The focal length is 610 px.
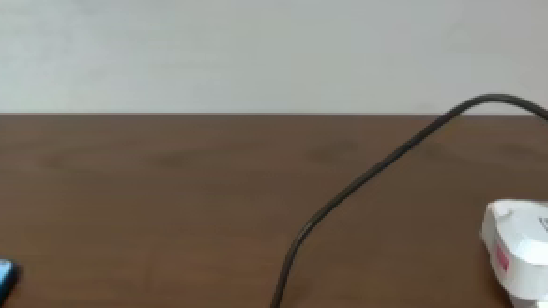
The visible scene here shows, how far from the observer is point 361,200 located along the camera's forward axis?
0.473 meters

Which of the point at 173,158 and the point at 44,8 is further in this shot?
the point at 44,8

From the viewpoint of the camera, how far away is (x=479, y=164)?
0.526 metres

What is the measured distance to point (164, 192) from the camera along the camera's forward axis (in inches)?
19.14

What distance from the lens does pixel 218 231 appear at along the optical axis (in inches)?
17.04

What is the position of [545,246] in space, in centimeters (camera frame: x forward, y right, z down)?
(32.3, 14.0, 4.9)

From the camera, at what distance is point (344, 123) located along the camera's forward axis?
1.971 feet

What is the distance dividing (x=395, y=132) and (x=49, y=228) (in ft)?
1.055

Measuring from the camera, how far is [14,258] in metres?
0.404

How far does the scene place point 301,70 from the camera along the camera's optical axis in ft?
1.981

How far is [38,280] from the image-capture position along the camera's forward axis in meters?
0.382

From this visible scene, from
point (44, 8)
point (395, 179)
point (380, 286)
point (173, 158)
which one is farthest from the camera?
point (44, 8)

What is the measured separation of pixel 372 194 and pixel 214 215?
0.125m

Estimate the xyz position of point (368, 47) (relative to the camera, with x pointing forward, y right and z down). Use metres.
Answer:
(0.591, 0.087, -0.098)

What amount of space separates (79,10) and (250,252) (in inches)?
12.54

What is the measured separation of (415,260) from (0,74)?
18.01 inches

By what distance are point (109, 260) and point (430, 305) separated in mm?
210

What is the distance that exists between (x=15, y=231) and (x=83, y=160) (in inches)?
4.60

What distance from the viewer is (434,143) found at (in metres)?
0.560

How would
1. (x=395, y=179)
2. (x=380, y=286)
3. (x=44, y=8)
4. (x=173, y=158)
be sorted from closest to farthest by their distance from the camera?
(x=380, y=286) → (x=395, y=179) → (x=173, y=158) → (x=44, y=8)

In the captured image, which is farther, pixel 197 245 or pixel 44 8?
pixel 44 8

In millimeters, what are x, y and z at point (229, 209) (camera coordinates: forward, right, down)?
(462, -34, 43)

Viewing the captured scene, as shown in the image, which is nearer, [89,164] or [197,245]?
[197,245]
